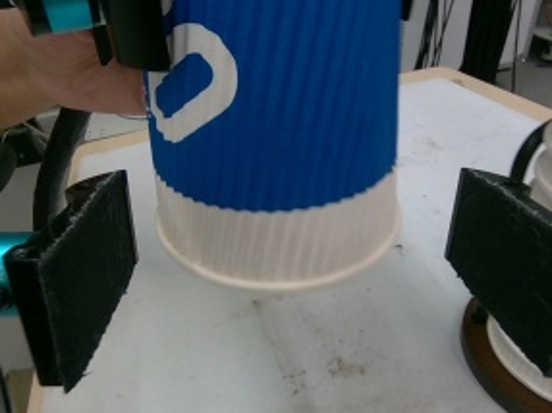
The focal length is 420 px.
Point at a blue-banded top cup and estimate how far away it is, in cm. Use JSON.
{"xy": [275, 97], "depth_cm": 8.0}
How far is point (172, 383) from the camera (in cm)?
24.8
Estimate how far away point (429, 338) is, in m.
0.253
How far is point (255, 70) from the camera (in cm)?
7.8
